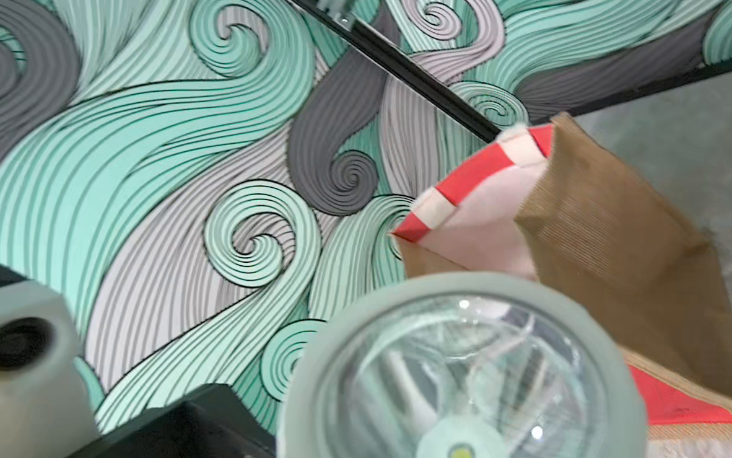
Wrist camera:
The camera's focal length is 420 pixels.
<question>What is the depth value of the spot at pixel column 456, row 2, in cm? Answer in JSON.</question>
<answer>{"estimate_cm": 61.9}</answer>
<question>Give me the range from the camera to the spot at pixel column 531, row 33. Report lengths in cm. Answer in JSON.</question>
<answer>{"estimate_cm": 58.9}</answer>
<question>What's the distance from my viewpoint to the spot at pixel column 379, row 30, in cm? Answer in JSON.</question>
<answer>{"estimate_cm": 77.7}</answer>
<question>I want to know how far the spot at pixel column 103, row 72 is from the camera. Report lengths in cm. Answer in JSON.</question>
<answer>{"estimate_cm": 65.1}</answer>
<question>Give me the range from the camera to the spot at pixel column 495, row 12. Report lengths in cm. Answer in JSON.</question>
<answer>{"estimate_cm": 59.4}</answer>
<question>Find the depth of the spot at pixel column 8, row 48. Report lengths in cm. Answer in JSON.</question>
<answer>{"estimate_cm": 61.8}</answer>
